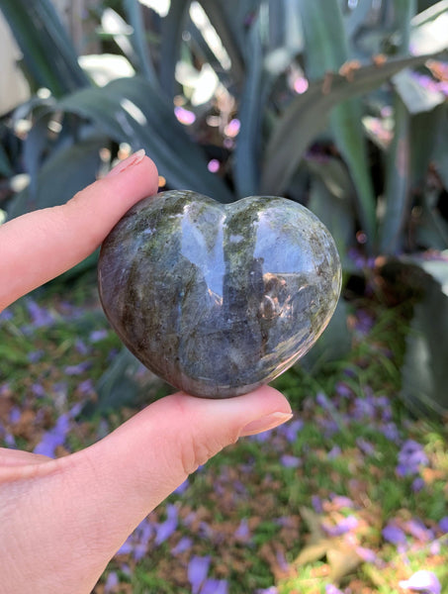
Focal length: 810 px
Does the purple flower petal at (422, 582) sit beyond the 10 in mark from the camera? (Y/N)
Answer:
Y
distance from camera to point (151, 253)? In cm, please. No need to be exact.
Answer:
49 cm
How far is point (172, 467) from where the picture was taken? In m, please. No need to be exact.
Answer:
0.50 m
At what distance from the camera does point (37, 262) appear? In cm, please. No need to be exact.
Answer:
53 cm
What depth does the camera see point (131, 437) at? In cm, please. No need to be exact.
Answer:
49 cm
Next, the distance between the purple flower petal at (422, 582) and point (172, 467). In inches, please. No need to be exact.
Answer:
11 in
